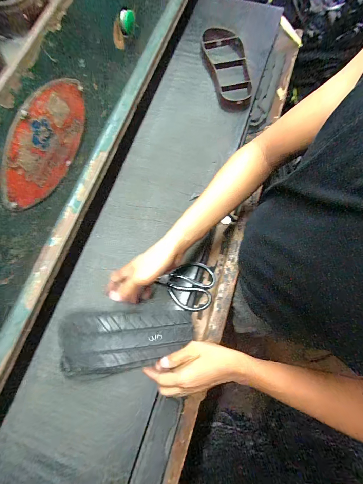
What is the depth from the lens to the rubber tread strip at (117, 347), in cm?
46.4
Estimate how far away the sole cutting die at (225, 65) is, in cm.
64.0
